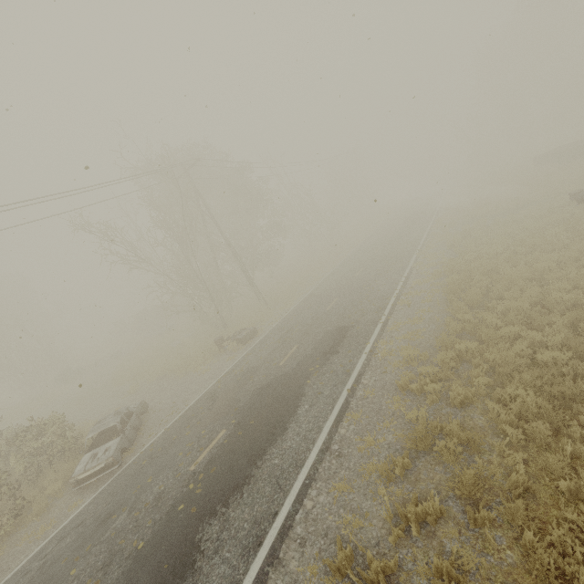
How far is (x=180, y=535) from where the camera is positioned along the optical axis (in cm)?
658

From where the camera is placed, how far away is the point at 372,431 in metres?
7.37

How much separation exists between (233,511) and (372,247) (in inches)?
906

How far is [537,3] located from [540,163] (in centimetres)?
2610

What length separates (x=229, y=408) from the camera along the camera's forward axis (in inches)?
424

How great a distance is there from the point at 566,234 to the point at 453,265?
4.52m

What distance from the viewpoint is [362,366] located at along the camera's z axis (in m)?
9.96

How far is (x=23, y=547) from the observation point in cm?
890

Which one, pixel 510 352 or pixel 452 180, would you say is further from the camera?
pixel 452 180

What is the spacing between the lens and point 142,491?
851cm

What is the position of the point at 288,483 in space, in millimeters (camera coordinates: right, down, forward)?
(-74, 4432, 6770)

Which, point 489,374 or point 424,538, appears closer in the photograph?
point 424,538

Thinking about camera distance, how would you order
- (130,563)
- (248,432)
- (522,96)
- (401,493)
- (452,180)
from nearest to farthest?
(401,493) → (130,563) → (248,432) → (522,96) → (452,180)

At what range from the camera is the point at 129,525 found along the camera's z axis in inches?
295

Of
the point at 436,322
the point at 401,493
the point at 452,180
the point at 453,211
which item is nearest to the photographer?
the point at 401,493

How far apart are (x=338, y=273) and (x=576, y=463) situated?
60.0ft

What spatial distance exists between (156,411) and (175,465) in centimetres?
583

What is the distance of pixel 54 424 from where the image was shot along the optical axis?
508 inches

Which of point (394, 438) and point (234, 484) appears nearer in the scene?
point (394, 438)

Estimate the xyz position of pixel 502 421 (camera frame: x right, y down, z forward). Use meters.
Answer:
(4.40, 2.70, 6.11)

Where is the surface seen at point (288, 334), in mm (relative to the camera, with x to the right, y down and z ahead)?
(-166, 2204, 15164)
